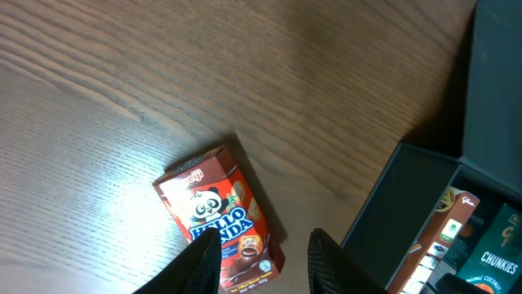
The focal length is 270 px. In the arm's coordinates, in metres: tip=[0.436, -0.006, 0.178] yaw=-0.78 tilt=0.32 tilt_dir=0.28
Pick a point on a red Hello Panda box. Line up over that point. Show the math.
Red Hello Panda box: at (204, 191)
Going straight down, the gripper lands at: (233, 147)
Gap right in the picture ≈ -0.029 m
Gap up in the picture ≈ -0.032 m
Picture right, in the arm's axes = (cos(yaw), sin(yaw)) = (cos(-0.78), sin(-0.78)) = (0.711, -0.703)
Picture up, in the arm's axes = (-sin(yaw), cos(yaw)) = (0.703, 0.711)
Move = gap right · picture right + gap up · picture up = -0.029 · (0.711, -0.703) + (-0.032) · (0.703, 0.711) = (-0.043, -0.002) m
Target = tip + move = (0.436, -0.006) + (-0.043, -0.002) = (0.393, -0.008) m
Length of the move = √((-0.043)² + (-0.002)²) = 0.043 m
Lined up before moving (within 0.02 m)? 0.043 ≥ 0.02, so no
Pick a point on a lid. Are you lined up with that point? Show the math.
Lid: at (492, 146)
Going straight down, the gripper lands at: (233, 147)
Gap right in the picture ≈ 0.226 m
Gap up in the picture ≈ 0.010 m
Picture right, in the arm's axes = (cos(yaw), sin(yaw)) = (cos(-0.78), sin(-0.78)) = (0.711, -0.703)
Picture up, in the arm's axes = (-sin(yaw), cos(yaw)) = (0.703, 0.711)
Move = gap right · picture right + gap up · picture up = 0.226 · (0.711, -0.703) + 0.010 · (0.703, 0.711) = (0.168, -0.152) m
Target = tip + move = (0.436, -0.006) + (0.168, -0.152) = (0.604, -0.158) m
Length of the move = √(0.168² + (-0.152)²) = 0.227 m
Lined up (within 0.02 m)? 0.227 ≥ 0.02, so no
